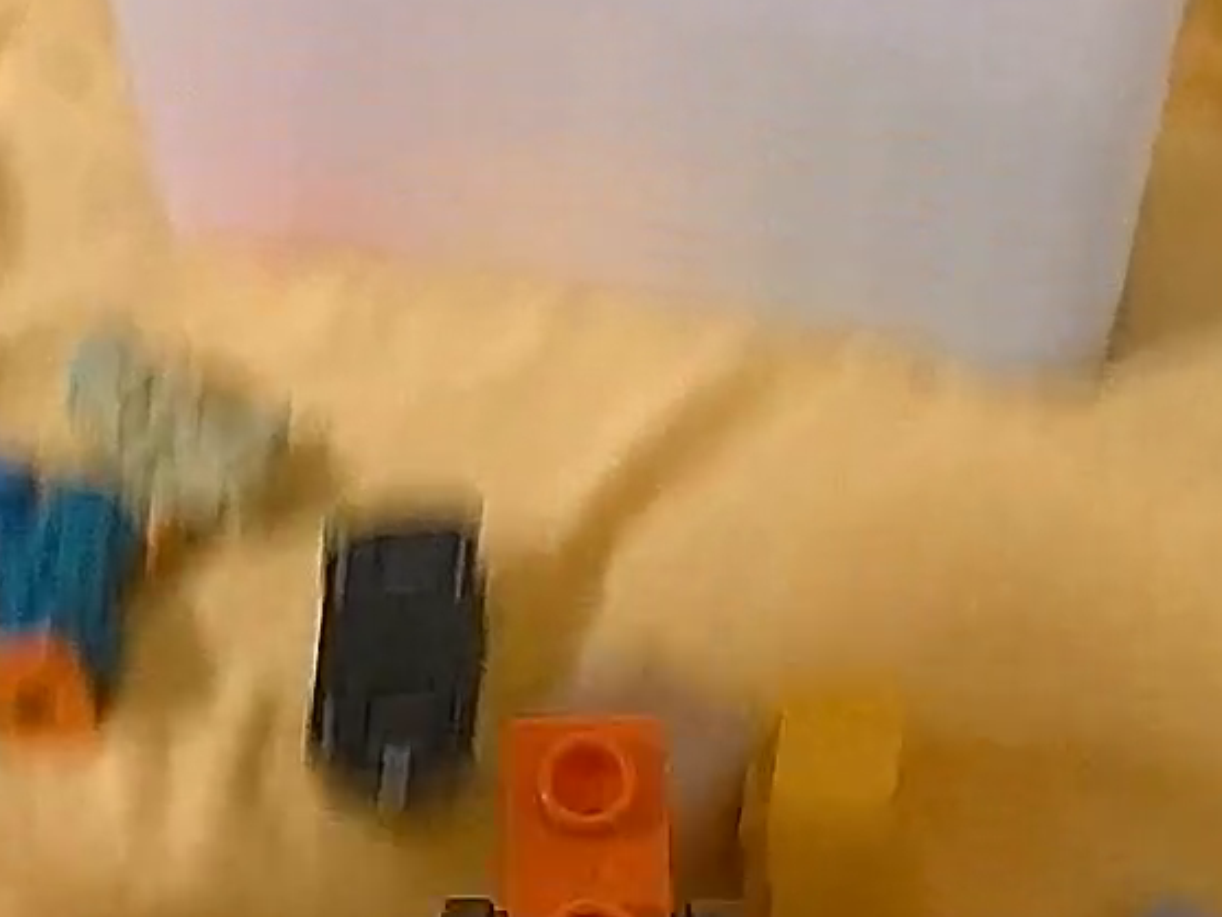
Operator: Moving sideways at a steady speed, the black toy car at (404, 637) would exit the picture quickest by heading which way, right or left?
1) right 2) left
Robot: 2
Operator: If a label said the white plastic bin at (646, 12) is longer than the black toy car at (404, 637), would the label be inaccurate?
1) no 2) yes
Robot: 1
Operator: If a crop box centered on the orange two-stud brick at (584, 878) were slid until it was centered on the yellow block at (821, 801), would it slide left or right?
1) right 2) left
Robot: 1
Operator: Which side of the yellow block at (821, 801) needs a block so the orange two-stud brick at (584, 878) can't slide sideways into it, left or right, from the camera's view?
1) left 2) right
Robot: 1
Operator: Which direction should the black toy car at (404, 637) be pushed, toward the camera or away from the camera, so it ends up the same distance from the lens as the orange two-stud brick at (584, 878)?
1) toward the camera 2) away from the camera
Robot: 1
